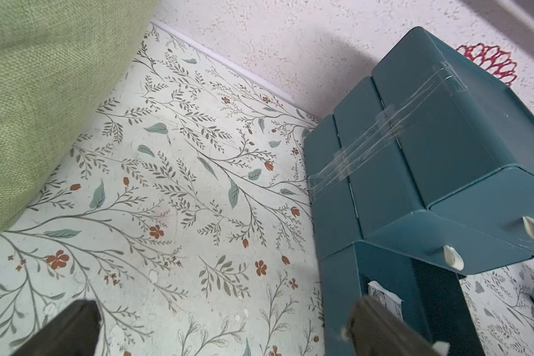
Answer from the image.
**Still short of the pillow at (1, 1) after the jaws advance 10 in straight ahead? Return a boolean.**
false

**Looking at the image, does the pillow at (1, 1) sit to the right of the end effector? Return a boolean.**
false

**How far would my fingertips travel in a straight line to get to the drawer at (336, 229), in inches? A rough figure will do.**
roughly 12 in

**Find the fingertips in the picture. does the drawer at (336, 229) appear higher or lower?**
higher

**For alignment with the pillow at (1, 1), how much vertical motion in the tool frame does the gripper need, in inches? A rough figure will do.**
4 in up

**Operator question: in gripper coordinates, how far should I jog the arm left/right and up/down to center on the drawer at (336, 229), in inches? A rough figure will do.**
5 in right and 6 in down

